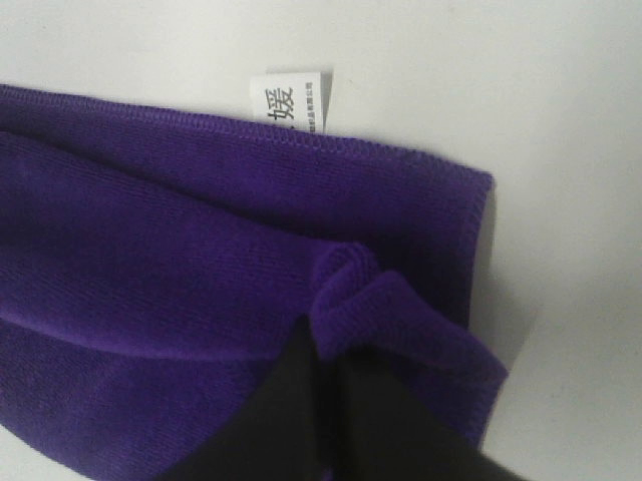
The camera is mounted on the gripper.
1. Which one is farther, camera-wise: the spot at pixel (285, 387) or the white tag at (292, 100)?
The white tag at (292, 100).
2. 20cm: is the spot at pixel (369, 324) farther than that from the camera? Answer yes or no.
No.
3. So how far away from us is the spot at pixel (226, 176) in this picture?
15.7cm.
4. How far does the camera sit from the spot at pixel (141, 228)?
15.7cm.
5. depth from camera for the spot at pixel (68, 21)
17.9cm.
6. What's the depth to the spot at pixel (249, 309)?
14.0cm.
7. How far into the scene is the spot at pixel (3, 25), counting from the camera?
18.9cm.
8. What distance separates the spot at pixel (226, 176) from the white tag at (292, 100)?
3.1cm.
